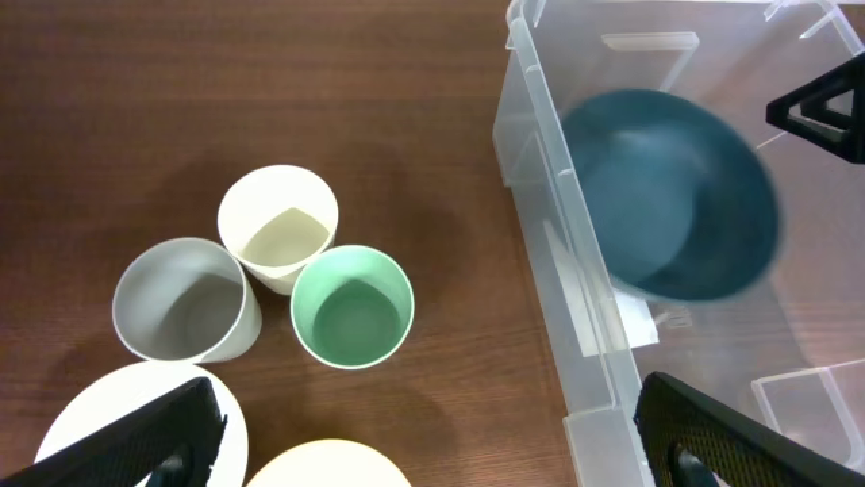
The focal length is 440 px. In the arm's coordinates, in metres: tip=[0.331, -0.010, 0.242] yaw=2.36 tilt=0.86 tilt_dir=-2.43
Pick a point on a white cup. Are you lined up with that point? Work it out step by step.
White cup: at (277, 218)
Spot straight below the gripper: (396, 422)
Offset right in the picture ≈ -0.101 m
Offset up in the picture ≈ 0.147 m
Picture right, in the arm's axes = (cos(yaw), sin(yaw)) = (cos(2.36), sin(2.36)) = (-0.710, 0.704)
Picture up, in the arm's axes = (-sin(yaw), cos(yaw)) = (-0.704, -0.710)
Move = offset right · picture right + offset up · picture up = -0.101 · (-0.710, 0.704) + 0.147 · (-0.704, -0.710) = (-0.032, -0.175) m
New position = tip + move = (0.331, -0.010) + (-0.032, -0.175) = (0.299, -0.185) m
Distance to move = √((-0.032)² + (-0.175)²) = 0.178 m
Lined up (within 0.02 m)? 0.178 ≥ 0.02, so no
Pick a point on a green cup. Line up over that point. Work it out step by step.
Green cup: at (353, 296)
Spot straight below the gripper: (396, 422)
Offset right in the picture ≈ -0.039 m
Offset up in the picture ≈ 0.093 m
Picture right, in the arm's axes = (cos(yaw), sin(yaw)) = (cos(2.36), sin(2.36)) = (-0.710, 0.704)
Picture up, in the arm's axes = (-sin(yaw), cos(yaw)) = (-0.704, -0.710)
Move = offset right · picture right + offset up · picture up = -0.039 · (-0.710, 0.704) + 0.093 · (-0.704, -0.710) = (-0.038, -0.093) m
New position = tip + move = (0.331, -0.010) + (-0.038, -0.093) = (0.293, -0.103) m
Distance to move = √((-0.038)² + (-0.093)²) = 0.100 m
Lined up before the move (within 0.02 m)? 0.100 ≥ 0.02, so no
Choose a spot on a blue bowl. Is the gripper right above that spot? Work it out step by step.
Blue bowl: at (673, 180)
Spot straight below the gripper: (396, 422)
Offset right in the picture ≈ 0.236 m
Offset up in the picture ≈ 0.203 m
Picture right, in the arm's axes = (cos(yaw), sin(yaw)) = (cos(2.36), sin(2.36)) = (-0.710, 0.704)
Picture up, in the arm's axes = (-sin(yaw), cos(yaw)) = (-0.704, -0.710)
Move = offset right · picture right + offset up · picture up = 0.236 · (-0.710, 0.704) + 0.203 · (-0.704, -0.710) = (-0.310, 0.022) m
New position = tip + move = (0.331, -0.010) + (-0.310, 0.022) = (0.021, 0.012) m
Distance to move = √((-0.310)² + 0.022²) = 0.311 m
Lined up (within 0.02 m)? 0.311 ≥ 0.02, so no
